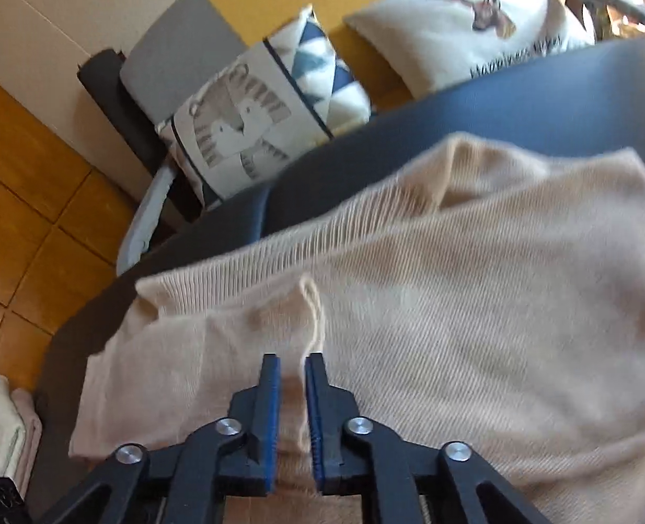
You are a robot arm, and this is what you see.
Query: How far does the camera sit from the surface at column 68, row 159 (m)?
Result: approximately 1.003 m
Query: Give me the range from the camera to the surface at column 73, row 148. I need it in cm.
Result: approximately 103.7 cm
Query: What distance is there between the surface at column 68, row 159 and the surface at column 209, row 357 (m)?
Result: approximately 1.389 m
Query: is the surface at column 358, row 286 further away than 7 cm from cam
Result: yes
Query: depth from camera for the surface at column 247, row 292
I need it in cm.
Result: approximately 20.7 cm
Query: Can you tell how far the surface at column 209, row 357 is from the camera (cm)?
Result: approximately 18.3 cm
